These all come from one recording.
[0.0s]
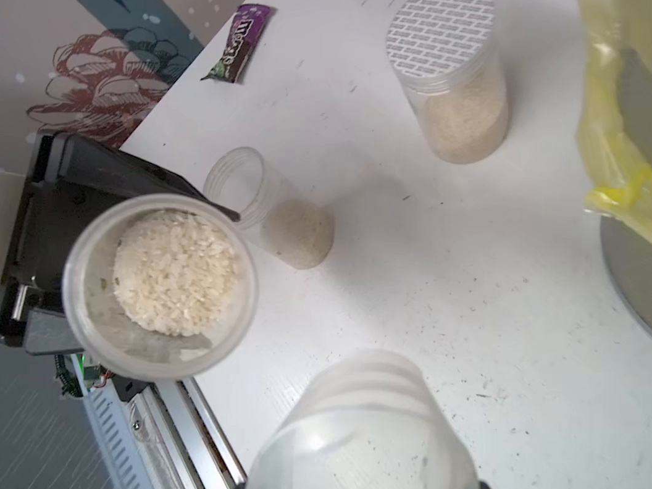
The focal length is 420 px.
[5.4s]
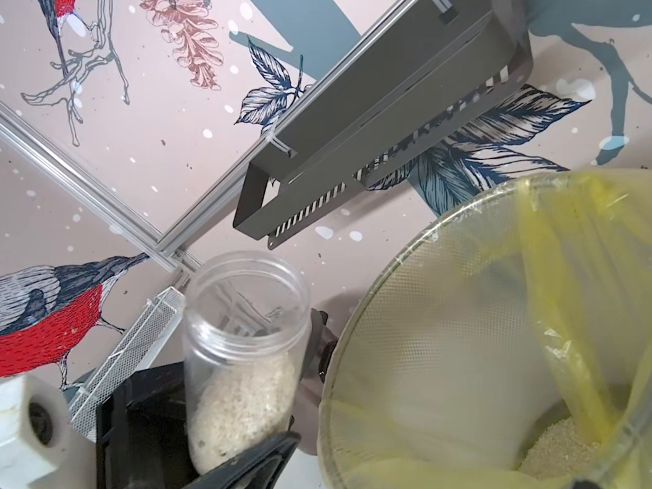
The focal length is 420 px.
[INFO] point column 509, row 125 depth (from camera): 20.5 inches
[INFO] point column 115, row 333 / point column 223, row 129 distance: 17.6 inches
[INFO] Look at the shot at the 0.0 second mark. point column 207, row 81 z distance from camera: 24.9 inches
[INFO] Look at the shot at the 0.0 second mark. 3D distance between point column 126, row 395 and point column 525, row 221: 18.0 inches
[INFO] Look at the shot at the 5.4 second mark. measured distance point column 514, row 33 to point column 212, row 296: 11.8 inches
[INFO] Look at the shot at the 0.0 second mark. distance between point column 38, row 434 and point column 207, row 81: 19.0 inches
